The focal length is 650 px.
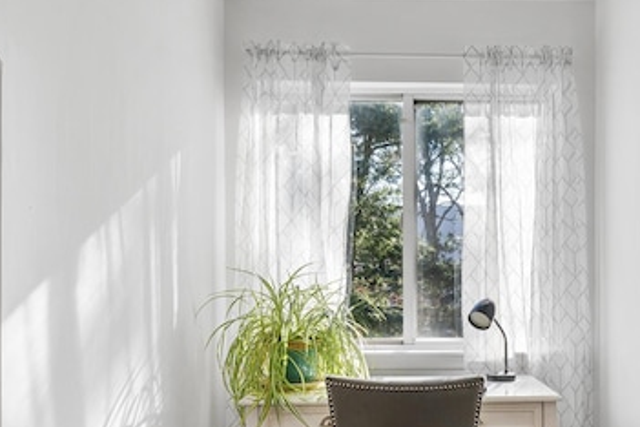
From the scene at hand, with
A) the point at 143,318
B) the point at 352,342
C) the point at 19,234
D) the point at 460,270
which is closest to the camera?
the point at 19,234

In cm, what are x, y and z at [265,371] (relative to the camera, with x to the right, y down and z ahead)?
(-20, 59, 244)

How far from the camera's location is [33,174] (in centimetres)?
150

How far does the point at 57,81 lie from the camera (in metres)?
1.63

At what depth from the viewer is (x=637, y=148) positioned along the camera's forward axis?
2324mm

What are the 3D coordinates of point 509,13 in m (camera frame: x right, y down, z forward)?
(0.87, -0.91, 2.95)

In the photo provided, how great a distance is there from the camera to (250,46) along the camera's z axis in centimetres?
302

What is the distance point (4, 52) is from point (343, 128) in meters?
1.69

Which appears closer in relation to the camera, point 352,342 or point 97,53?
point 97,53

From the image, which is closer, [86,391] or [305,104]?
[86,391]

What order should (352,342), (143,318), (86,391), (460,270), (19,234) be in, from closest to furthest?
(19,234) < (86,391) < (143,318) < (352,342) < (460,270)

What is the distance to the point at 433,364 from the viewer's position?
2.89 m

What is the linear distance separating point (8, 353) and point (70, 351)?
0.26 m

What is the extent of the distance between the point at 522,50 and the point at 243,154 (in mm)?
1330

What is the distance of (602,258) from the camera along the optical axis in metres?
2.71

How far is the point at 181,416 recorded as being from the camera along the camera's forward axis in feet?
7.86

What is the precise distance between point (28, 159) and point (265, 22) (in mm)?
1794

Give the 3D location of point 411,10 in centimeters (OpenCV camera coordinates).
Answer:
(43, -92, 301)

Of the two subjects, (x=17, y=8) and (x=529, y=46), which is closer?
(x=17, y=8)

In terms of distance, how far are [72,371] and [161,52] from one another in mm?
1143

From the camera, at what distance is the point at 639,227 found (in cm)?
228

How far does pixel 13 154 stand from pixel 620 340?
2184 mm

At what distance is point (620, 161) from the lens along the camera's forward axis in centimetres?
251
